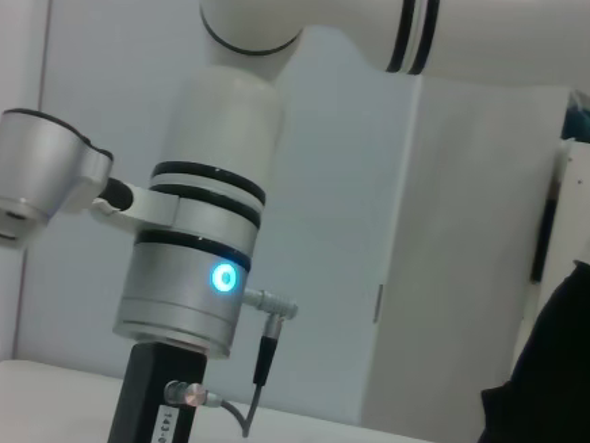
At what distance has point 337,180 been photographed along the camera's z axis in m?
0.833

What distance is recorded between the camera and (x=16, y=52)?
0.774m

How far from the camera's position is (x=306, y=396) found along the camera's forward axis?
2.859 feet

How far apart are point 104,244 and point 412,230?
102.7 centimetres

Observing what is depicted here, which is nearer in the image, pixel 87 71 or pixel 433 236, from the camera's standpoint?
pixel 87 71

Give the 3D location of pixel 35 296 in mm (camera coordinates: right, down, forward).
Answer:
(-276, 79, 869)

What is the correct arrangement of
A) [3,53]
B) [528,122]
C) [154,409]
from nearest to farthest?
[154,409], [3,53], [528,122]

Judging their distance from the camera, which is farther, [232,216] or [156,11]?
[156,11]

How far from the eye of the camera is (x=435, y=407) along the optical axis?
1.836m

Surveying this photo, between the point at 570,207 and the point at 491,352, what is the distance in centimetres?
35.4

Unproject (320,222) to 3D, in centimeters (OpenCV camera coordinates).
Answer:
(2.6, 0.1, 84.1)

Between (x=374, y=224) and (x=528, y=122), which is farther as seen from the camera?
(x=528, y=122)

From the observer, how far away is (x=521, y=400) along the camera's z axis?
103.3cm

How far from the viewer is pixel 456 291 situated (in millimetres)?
1807

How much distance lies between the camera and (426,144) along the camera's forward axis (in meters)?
1.761

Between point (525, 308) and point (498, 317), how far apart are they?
0.206 feet

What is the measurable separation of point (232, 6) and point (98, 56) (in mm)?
431

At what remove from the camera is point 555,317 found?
40.36 inches

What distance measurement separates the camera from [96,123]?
83.4 cm

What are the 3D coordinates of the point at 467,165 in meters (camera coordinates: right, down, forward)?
(0.365, -0.117, 1.775)

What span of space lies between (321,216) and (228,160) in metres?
0.436

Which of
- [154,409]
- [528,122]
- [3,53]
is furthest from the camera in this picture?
[528,122]

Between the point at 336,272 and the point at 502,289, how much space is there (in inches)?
41.42
